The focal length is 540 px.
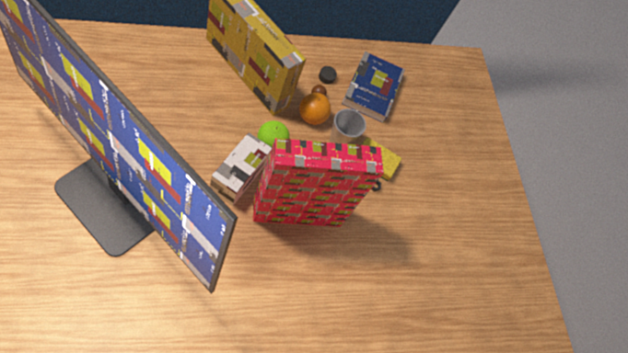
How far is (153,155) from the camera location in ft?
2.42

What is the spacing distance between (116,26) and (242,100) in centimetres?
37.7

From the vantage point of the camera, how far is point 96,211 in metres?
1.11

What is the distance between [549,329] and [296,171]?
718 millimetres

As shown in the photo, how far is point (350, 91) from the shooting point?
54.25 inches

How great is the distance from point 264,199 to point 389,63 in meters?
0.59

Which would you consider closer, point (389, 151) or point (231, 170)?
point (231, 170)

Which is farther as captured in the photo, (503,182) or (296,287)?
(503,182)

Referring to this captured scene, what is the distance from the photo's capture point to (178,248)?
3.156 ft

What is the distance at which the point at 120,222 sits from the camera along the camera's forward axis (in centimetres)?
111.0

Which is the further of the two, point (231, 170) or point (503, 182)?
point (503, 182)

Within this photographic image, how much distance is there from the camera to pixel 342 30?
1.81m

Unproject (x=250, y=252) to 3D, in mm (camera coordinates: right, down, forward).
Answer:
(-138, 163, 1161)

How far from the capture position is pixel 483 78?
1.55 metres

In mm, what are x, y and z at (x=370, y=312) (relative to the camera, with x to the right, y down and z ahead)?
(120, 289, 1170)

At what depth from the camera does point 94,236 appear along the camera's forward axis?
1084 millimetres

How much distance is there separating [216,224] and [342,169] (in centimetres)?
32.4

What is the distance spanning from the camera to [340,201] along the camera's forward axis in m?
1.11

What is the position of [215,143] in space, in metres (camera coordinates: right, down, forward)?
(-0.230, -0.077, 1.254)

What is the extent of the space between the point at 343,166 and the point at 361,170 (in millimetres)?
33

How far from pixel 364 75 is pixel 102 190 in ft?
2.33
